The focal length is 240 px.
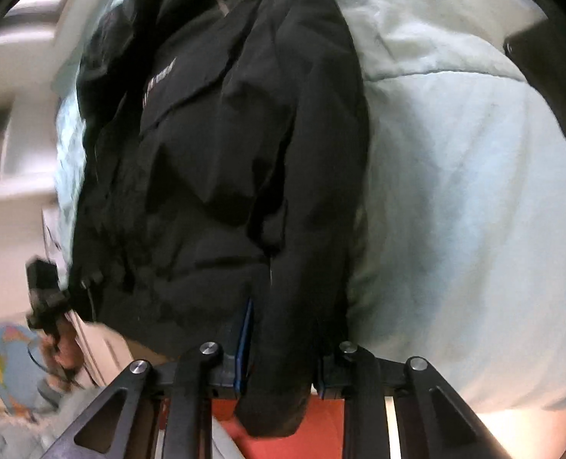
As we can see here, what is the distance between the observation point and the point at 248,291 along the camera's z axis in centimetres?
13.7

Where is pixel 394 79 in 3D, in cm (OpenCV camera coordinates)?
(6.2, -8.3, 9.9)

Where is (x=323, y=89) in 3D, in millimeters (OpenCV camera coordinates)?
(18, -61, 88)

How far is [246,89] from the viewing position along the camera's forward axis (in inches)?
4.60

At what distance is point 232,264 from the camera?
0.485 feet

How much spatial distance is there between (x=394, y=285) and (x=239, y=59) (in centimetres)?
16.4

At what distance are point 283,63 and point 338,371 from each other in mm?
142

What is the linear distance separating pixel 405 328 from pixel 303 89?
131 mm

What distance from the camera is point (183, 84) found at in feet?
0.512

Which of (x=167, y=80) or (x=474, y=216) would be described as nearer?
(x=474, y=216)

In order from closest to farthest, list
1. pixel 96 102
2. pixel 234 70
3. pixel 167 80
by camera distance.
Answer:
pixel 234 70 → pixel 167 80 → pixel 96 102

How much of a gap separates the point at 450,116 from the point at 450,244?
0.208ft

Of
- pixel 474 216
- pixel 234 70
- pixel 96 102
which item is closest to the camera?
pixel 474 216

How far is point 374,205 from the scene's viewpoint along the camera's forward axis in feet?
0.362

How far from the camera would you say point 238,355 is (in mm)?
72

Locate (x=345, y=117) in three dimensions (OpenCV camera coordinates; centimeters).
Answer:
(2.6, -4.7, 8.9)

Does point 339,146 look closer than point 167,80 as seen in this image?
Yes

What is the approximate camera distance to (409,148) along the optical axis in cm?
9.8

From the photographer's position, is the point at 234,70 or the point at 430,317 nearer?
the point at 430,317

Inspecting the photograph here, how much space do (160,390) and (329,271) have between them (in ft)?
0.260

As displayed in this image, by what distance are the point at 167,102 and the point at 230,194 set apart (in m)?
0.119

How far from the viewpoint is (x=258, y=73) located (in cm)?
11.0

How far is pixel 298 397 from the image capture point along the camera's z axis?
0.282 feet
